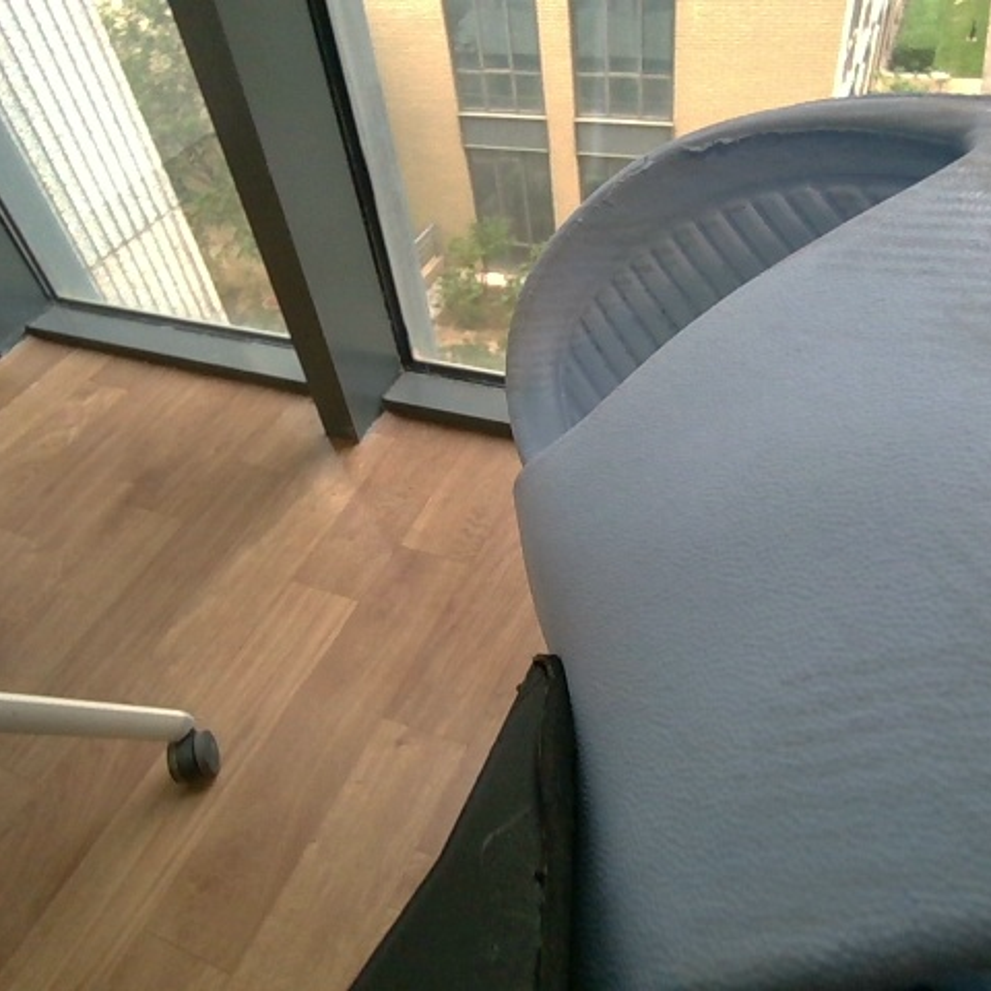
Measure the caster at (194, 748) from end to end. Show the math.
Real span ≈ 5.6 cm
Opposite edges: (194, 729), (194, 783)
Span in the image = 783 − 729 = 54 px
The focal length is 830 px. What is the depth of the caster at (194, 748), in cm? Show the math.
Distance from the camera = focal length × real span ÷ span in the image = 830 × 5.6 ÷ 54 = 86.1 cm
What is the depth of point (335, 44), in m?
0.97
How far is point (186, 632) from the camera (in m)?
1.02
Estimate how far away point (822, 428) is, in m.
0.08
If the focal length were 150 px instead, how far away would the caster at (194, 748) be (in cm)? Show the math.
Distance from the camera = focal length × real span ÷ span in the image = 150 × 5.6 ÷ 54 = 15.6 cm
